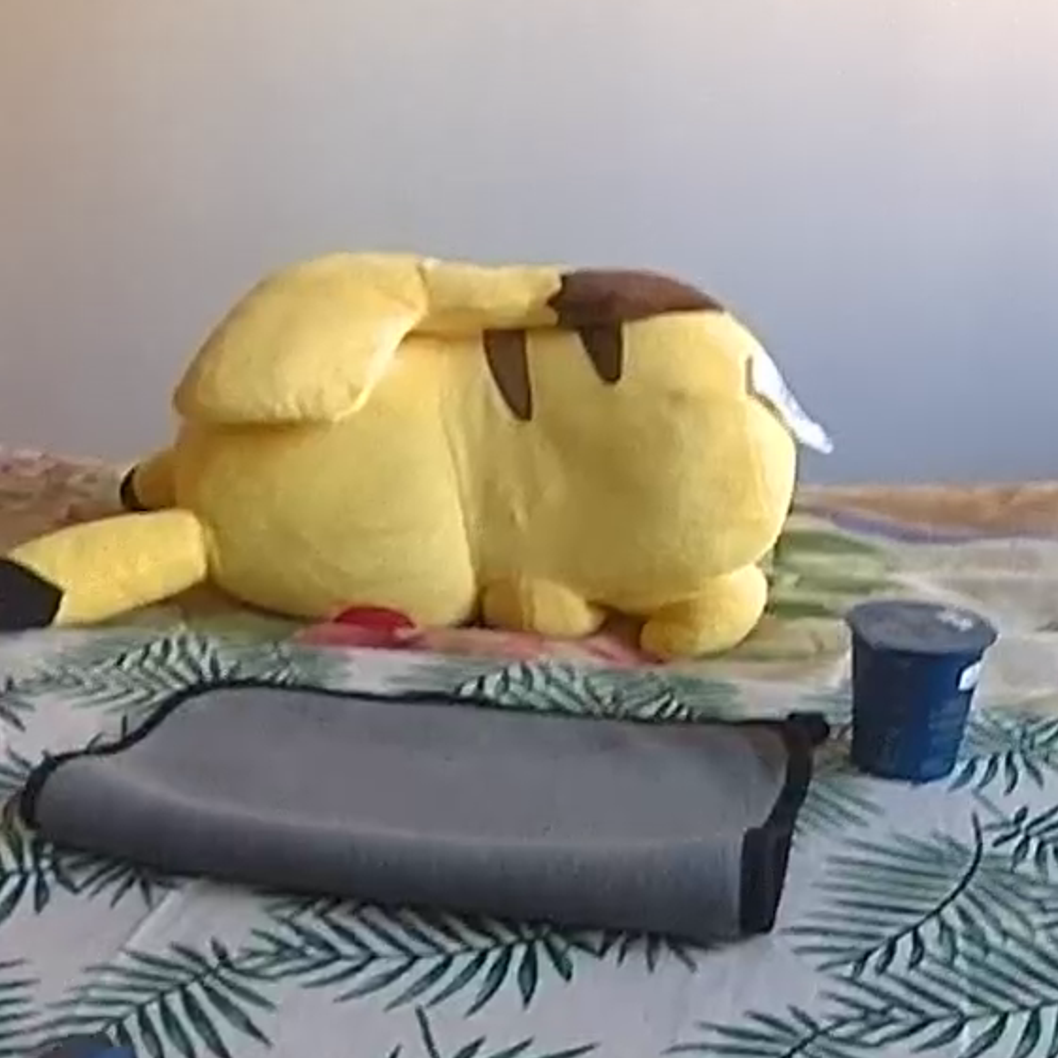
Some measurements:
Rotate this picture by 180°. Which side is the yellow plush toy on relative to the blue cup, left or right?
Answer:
right
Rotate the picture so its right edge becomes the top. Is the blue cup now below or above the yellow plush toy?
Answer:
above
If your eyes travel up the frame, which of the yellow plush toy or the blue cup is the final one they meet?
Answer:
the yellow plush toy
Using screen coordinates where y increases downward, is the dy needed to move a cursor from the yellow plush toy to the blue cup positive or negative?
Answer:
positive
